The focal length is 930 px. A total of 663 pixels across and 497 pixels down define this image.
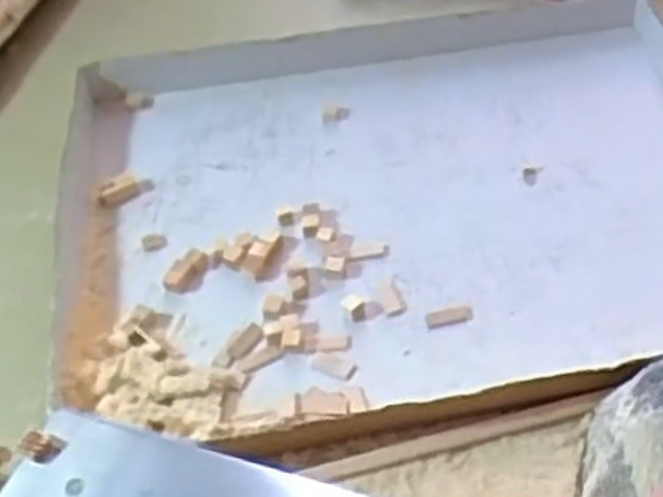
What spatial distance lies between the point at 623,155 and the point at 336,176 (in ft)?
0.605

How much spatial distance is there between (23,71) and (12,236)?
0.170 meters

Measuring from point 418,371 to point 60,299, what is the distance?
0.207 m

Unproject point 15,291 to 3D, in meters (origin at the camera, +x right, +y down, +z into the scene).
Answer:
(-0.190, 0.027, 0.588)

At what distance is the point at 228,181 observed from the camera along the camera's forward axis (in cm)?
61.7

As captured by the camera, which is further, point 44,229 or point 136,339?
point 44,229

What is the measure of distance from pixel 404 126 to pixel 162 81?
17.3 centimetres

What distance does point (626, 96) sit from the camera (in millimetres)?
621

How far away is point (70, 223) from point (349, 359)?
7.73 inches

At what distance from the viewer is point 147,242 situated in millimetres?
589

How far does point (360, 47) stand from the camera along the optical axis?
0.669 m

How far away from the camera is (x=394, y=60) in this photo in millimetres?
671

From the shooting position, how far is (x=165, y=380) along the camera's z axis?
501 mm

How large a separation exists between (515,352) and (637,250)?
10.6cm

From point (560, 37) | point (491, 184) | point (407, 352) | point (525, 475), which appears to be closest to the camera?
point (525, 475)

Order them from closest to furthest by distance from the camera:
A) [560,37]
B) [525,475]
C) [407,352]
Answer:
[525,475], [407,352], [560,37]

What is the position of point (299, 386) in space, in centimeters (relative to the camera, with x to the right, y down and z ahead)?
(-1.7, 7.5, 50.5)

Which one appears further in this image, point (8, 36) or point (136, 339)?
point (8, 36)

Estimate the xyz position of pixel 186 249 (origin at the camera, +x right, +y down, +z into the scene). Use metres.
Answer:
(-0.086, 0.001, 0.577)

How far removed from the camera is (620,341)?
0.501 m

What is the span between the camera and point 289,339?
51.7cm

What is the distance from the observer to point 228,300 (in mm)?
549

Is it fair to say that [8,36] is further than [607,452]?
Yes
